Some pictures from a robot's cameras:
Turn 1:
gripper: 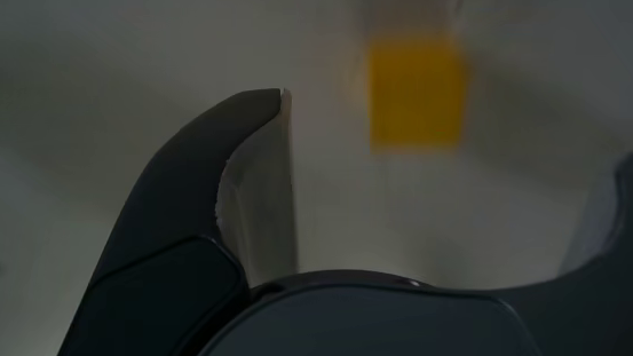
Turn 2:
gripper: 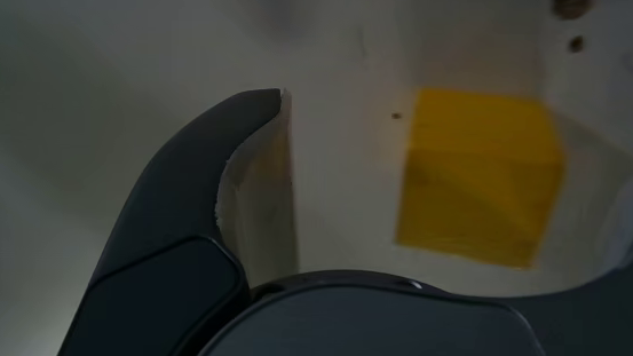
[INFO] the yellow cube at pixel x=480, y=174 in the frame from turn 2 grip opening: 38 mm
